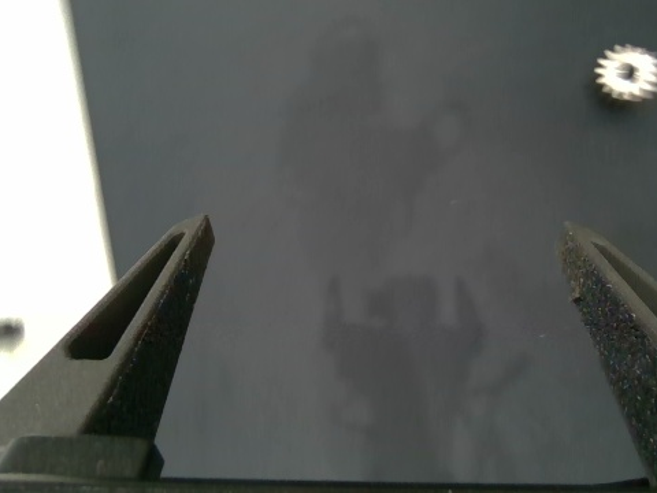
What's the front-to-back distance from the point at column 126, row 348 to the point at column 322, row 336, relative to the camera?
310 mm
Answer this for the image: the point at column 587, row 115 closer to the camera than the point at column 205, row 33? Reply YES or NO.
YES
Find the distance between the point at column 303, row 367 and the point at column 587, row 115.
324 mm
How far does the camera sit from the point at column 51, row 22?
443 mm
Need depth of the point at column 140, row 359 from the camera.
83 mm
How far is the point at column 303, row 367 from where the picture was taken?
392 mm
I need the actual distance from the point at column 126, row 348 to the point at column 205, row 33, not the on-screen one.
408 mm
